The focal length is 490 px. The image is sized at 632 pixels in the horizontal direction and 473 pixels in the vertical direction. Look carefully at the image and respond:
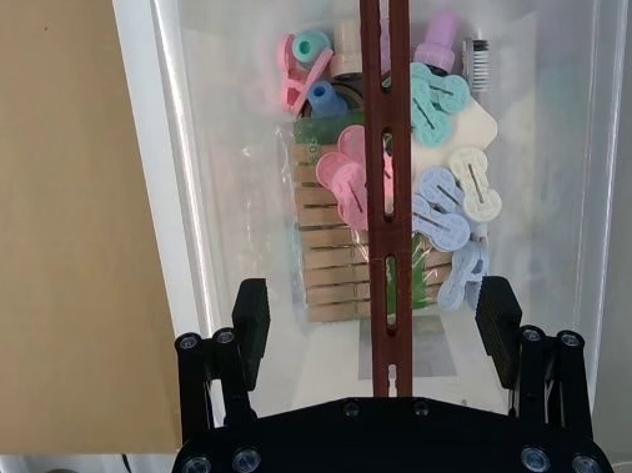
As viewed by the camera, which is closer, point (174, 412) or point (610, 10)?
point (610, 10)

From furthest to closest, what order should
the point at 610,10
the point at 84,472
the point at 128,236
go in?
the point at 84,472, the point at 128,236, the point at 610,10

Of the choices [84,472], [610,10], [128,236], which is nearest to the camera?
[610,10]

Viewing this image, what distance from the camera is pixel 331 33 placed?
0.360 m

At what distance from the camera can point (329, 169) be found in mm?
349

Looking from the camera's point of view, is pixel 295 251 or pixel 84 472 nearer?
pixel 295 251

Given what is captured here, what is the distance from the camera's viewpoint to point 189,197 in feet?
1.358

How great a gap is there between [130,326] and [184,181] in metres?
0.163

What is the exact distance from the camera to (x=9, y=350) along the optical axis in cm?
50.0

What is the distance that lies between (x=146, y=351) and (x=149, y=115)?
22.6cm

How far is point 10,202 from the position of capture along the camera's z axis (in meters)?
0.457

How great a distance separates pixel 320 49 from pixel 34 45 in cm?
24.4

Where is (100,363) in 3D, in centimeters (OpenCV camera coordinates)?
(-21.3, 12.6, 49.3)

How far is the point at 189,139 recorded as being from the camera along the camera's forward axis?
0.399 m

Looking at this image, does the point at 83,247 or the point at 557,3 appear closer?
the point at 557,3

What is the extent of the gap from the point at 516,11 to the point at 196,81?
9.64 inches

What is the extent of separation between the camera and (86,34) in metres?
0.406

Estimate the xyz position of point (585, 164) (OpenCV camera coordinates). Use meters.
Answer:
(0.208, -0.056, 0.369)

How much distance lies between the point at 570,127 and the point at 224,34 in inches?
10.63

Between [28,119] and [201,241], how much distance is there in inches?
7.25

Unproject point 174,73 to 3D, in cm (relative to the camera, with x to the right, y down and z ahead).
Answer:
(-10.9, -12.6, 38.5)

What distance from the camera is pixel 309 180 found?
1.193ft

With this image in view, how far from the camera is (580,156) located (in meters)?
0.368
